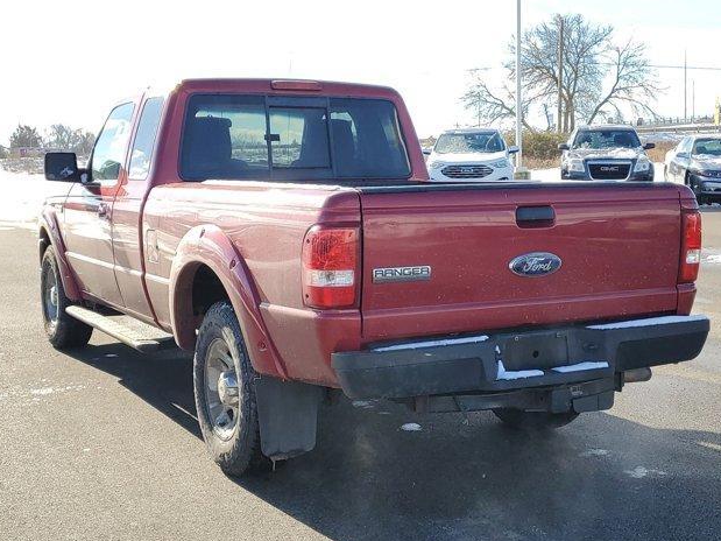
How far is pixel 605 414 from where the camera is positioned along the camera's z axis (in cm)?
602

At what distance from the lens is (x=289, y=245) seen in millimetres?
4094

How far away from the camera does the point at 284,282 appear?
13.6ft

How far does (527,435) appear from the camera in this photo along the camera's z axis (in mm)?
5558

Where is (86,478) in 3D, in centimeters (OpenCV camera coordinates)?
(-138, 105, 483)

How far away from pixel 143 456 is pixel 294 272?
5.77 feet

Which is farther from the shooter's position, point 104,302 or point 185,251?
point 104,302

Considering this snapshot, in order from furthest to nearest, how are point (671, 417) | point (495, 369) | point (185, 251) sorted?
point (671, 417)
point (185, 251)
point (495, 369)

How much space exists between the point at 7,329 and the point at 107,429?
12.1 ft

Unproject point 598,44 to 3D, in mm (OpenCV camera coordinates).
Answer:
(15553, -14752, 62670)

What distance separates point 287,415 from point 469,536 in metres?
1.02

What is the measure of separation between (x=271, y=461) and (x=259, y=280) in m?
0.94

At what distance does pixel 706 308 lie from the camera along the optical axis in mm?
9465

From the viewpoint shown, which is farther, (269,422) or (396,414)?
(396,414)

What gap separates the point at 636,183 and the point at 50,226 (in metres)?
4.97

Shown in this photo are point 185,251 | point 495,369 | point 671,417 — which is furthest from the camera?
point 671,417

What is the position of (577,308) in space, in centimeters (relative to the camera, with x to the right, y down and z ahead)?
(100, 17, 442)

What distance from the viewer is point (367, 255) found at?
3.92 meters

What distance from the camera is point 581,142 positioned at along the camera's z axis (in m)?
23.7

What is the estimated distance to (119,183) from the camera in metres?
6.29

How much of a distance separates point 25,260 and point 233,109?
9456mm

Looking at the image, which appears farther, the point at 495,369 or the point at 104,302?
the point at 104,302

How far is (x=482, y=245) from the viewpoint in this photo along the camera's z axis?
4152 mm
